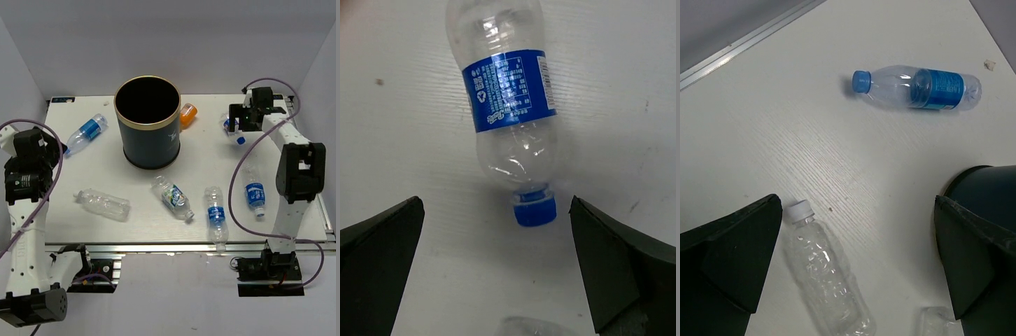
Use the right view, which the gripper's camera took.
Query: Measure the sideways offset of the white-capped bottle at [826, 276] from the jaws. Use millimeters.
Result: Best guess: 54 mm to the left.
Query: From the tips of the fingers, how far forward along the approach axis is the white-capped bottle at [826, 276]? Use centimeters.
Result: Roughly 5.3 cm.
